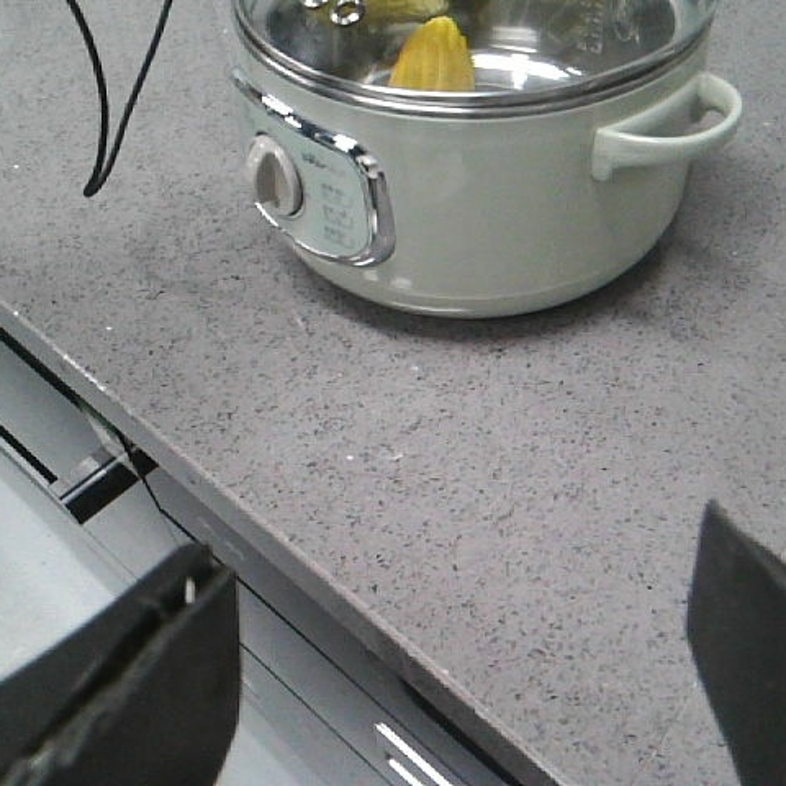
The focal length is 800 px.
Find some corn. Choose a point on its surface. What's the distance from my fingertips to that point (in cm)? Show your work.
Where the fingertips would meet: at (464, 595), depth: about 11.7 cm
Corn: at (436, 56), depth: about 44.1 cm
Forward = object depth - fingertip depth = 44.1 - 11.7 = 32.4 cm
Right of the fingertips: about -0.7 cm
Down from the fingertips: about -20.5 cm
Straight-line distance = sqrt(forward^2 + right^2 + down^2) = sqrt(32.4^2 + (-0.7)^2 + (-20.5)^2) = 38.3 cm
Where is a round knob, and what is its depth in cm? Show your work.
Pixel: (272, 172)
Opposite edges: (260, 134), (286, 217)
Apparent size = sqrt((286 - 260)^2 + (217 - 134)^2) = 87 px
Real size: about 4.0 cm
Distance from the camera = focal length * real size / apparent size = 800 * 4.0 / 87 = 36.8 cm
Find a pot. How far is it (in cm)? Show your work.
Pixel: (501, 197)
Opposite edges: (246, 158), (693, 158)
Apparent size = 693 - 246 = 447 px
Real size: about 19.9 cm
Distance from the camera = focal length * real size / apparent size = 800 * 19.9 / 447 = 35.6 cm
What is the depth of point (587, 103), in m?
0.333
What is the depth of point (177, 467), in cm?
39.5
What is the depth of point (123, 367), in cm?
41.9
